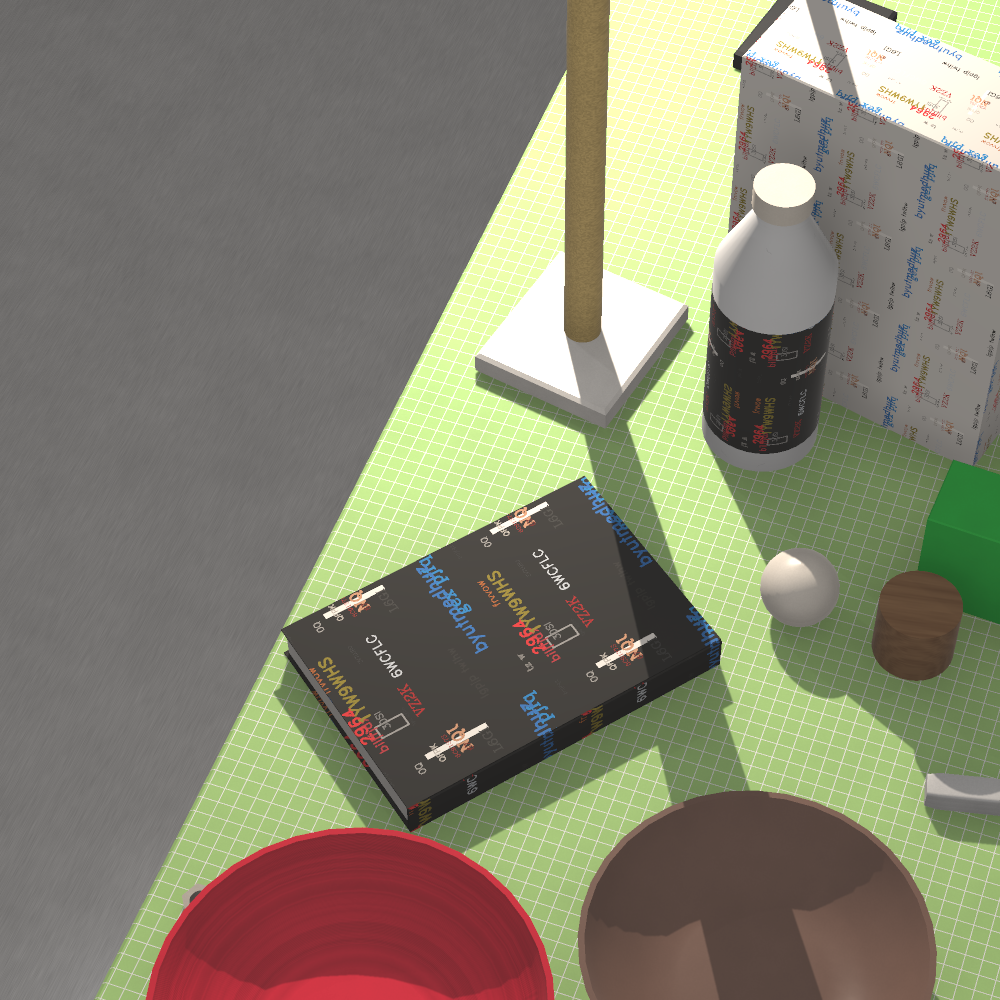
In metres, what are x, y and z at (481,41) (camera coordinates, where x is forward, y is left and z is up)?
(2.643, 0.019, 0.470)

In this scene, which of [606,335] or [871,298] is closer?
[871,298]

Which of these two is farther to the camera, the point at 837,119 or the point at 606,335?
the point at 606,335

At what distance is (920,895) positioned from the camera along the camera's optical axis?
3.849 feet

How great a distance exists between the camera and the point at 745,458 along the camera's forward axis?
4.474 feet

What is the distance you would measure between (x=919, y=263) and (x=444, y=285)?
46.62 inches

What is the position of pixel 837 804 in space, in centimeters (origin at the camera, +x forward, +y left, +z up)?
(124.3, -16.3, -14.7)

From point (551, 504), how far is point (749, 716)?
0.153 m

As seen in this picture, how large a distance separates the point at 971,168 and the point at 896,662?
0.808 feet

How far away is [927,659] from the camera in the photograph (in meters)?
1.272

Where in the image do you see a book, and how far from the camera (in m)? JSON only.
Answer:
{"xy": [499, 651], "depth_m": 1.275}

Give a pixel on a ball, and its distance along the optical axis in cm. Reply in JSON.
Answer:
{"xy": [799, 587], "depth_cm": 127.8}

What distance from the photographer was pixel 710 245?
1472mm

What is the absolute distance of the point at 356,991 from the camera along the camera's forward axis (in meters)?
1.180

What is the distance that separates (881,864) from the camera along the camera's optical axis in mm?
1189

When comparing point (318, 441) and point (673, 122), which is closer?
point (673, 122)

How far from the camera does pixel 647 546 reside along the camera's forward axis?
1.340 m

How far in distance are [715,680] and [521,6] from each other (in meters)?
1.515

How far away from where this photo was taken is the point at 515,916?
45.88 inches
